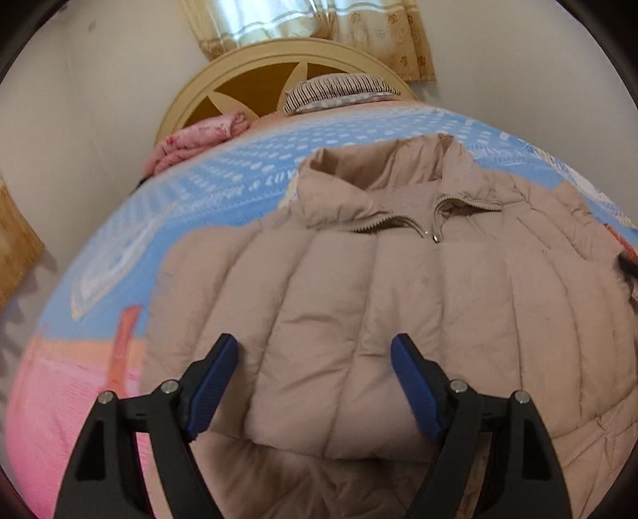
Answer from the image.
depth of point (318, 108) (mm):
1036
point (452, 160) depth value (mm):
260
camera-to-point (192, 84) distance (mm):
1094
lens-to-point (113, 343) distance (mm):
228
